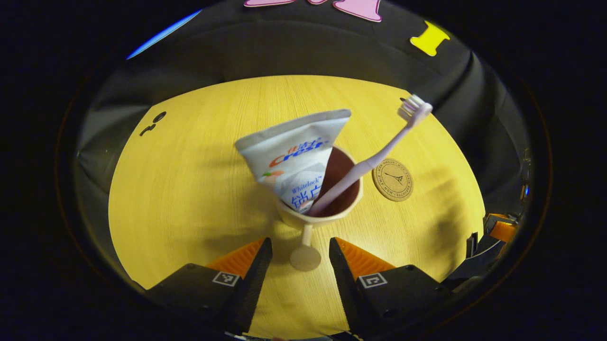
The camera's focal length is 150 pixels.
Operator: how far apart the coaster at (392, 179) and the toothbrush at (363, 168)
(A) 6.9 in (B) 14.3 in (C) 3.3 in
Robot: A
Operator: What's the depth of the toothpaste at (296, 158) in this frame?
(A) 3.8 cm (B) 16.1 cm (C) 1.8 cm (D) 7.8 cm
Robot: D
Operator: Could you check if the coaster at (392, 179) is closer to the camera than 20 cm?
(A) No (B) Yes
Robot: A
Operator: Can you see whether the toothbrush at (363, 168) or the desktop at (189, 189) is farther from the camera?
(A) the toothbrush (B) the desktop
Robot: B
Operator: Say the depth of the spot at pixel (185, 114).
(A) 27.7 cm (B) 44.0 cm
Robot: A
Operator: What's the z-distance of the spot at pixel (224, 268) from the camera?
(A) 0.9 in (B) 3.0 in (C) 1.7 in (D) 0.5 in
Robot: B
